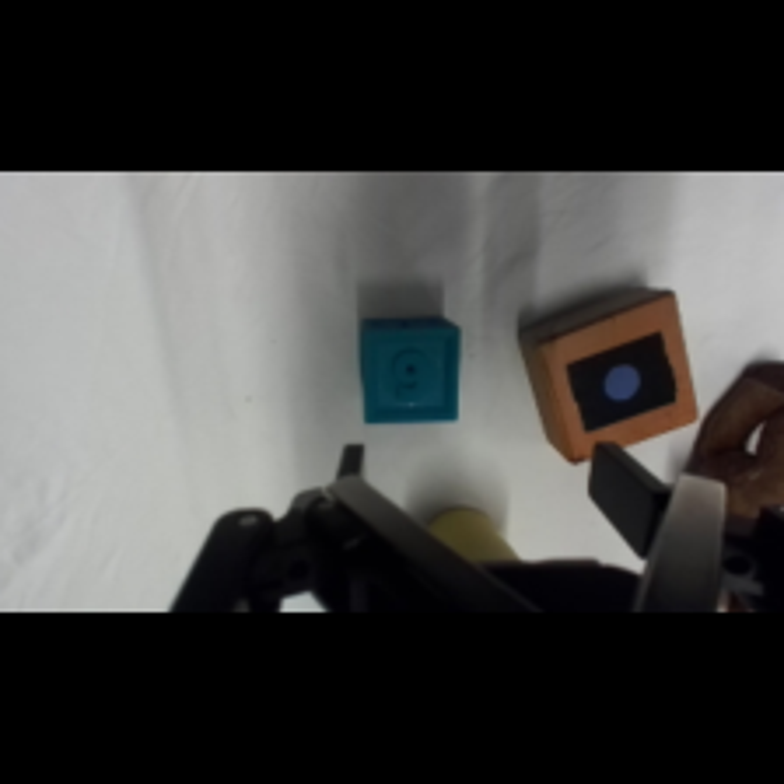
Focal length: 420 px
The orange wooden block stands 3.8 centimetres high.
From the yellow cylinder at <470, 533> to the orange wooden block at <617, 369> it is 14.3 centimetres.
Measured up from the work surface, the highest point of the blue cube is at 4.9 centimetres.
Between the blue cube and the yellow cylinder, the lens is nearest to the blue cube.
